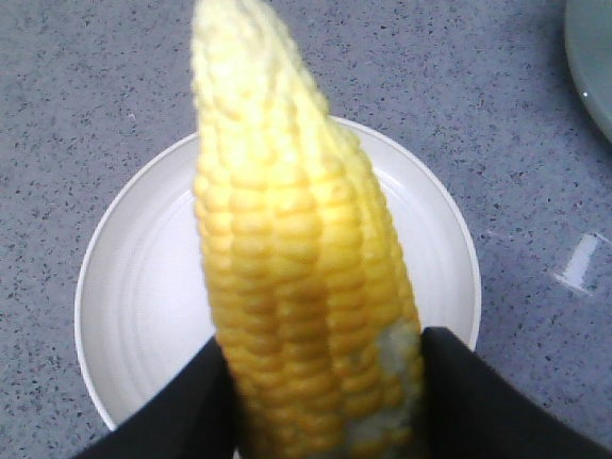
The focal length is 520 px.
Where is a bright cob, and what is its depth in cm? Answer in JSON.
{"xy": [315, 320], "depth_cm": 9.3}
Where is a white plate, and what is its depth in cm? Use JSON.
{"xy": [143, 316], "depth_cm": 26.2}
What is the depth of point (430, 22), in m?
0.34
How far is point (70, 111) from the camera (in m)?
0.33
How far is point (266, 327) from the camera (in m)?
0.09
